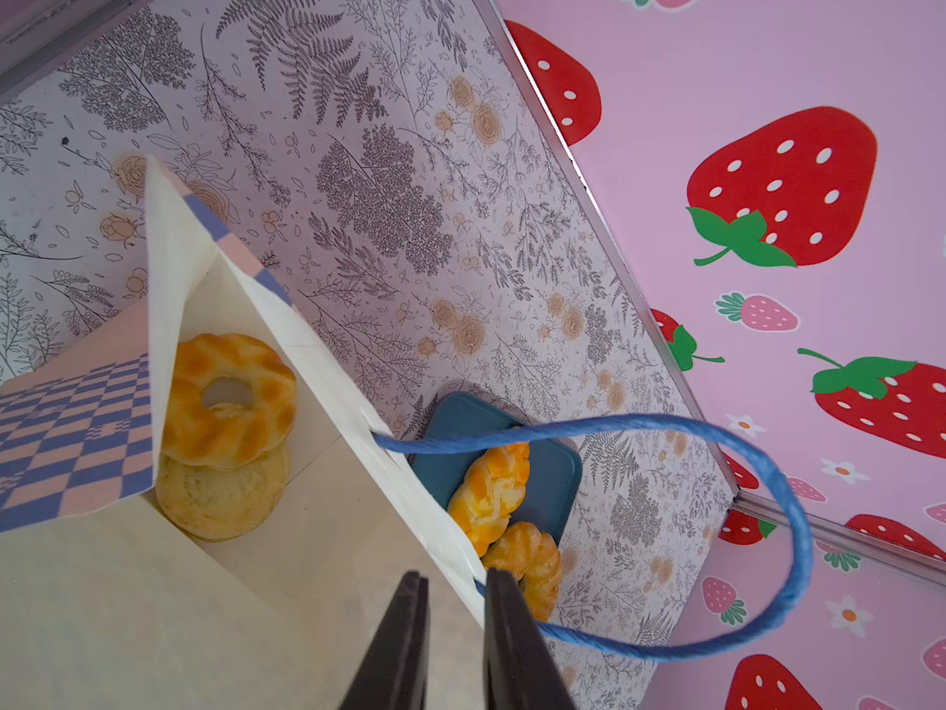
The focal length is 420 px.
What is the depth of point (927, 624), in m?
0.642
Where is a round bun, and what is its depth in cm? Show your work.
Position in the image: (218, 436)
Endpoints: (221, 469), (244, 335)
Span in pixels = √((244 - 221)² + (469 - 335)²) = 136 px
Real span ≈ 9.7 cm
Distance = focal length · real span / span in pixels = 420 · 9.7 / 136 = 30.0 cm
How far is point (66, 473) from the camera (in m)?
0.115
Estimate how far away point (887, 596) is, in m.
0.684
